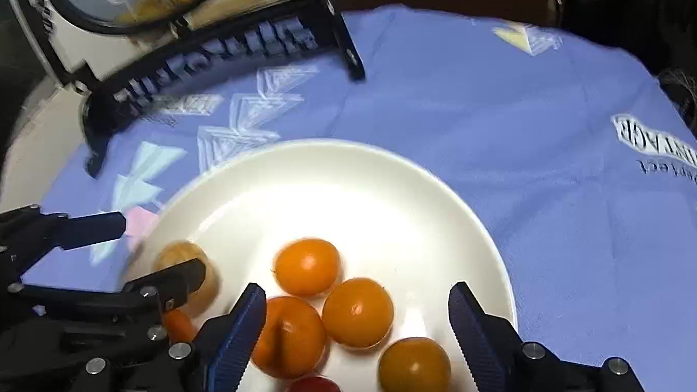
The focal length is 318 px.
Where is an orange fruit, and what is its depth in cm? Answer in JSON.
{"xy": [358, 312], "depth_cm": 14.7}
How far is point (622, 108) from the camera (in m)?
0.241
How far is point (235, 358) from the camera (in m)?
0.083
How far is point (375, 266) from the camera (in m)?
0.195
